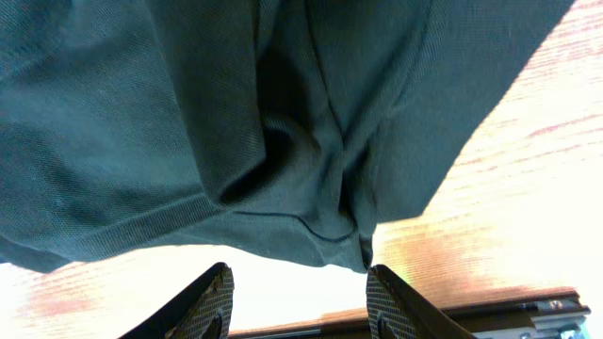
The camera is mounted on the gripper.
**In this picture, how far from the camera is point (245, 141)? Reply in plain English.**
0.115m.

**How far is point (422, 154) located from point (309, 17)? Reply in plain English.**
Somewhere around 0.098m.

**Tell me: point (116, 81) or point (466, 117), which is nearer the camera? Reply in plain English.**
Point (116, 81).

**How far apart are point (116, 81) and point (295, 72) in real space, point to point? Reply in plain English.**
Close to 0.070m.

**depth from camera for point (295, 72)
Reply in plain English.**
0.129m, roughly.

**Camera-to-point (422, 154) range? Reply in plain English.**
I'd estimate 0.171m.

